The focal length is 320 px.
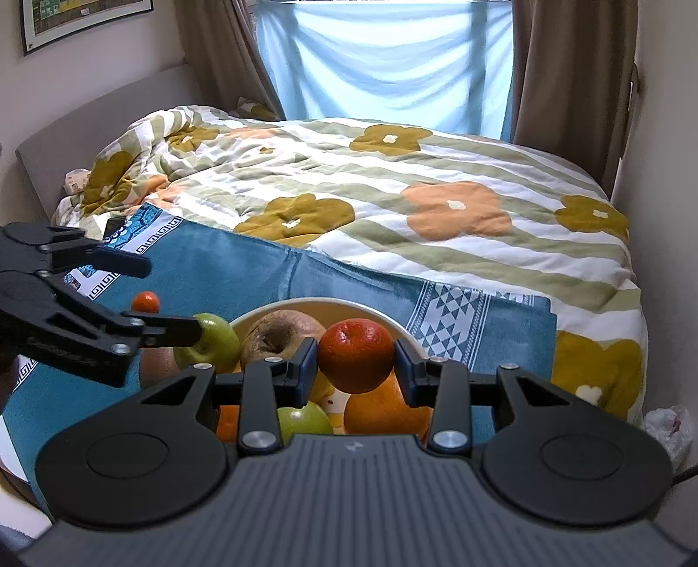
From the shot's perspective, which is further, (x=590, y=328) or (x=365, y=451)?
(x=590, y=328)

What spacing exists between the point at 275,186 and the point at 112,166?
67.9cm

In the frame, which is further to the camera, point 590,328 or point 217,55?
point 217,55

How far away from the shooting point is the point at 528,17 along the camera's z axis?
828 millimetres

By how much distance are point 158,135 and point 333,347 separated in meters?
1.332

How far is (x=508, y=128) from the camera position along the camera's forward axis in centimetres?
123.2

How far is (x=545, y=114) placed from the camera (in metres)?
1.025

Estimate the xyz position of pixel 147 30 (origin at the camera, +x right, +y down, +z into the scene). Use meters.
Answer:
(-1.111, -1.287, 1.132)

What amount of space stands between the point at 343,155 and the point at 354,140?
0.124m

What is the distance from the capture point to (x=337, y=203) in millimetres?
818

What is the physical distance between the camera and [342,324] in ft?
0.441

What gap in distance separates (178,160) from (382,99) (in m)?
0.985

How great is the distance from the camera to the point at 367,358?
0.122m

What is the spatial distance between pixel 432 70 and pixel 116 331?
1550 mm

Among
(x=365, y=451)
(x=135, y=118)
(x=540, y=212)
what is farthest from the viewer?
(x=135, y=118)

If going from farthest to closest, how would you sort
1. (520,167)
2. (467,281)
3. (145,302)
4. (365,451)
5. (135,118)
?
(135,118) > (520,167) > (467,281) > (145,302) > (365,451)

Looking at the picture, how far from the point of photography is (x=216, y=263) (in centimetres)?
39.3

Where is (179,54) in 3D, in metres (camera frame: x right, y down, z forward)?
(-1.016, -1.250, 1.402)

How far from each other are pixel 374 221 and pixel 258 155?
60.6 centimetres

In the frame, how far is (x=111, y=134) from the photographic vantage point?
3.637 ft

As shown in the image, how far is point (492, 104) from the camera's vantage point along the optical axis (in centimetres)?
126.0

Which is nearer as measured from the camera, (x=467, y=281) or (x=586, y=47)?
(x=467, y=281)

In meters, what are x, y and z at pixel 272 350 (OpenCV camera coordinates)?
(-0.057, 0.058, 0.219)
